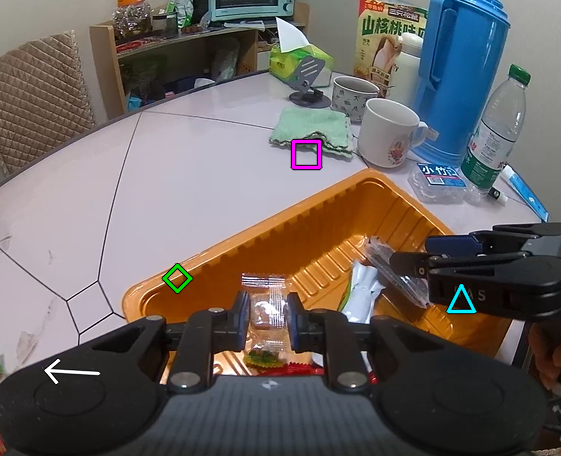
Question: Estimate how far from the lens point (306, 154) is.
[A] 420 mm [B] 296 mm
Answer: A

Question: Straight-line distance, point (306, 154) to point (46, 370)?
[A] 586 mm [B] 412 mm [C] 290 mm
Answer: B

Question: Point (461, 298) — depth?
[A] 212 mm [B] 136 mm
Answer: B

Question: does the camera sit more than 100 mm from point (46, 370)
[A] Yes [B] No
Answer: B

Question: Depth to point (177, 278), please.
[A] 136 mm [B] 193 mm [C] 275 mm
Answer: B

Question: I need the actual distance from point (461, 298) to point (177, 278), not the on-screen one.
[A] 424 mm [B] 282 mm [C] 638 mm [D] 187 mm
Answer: D

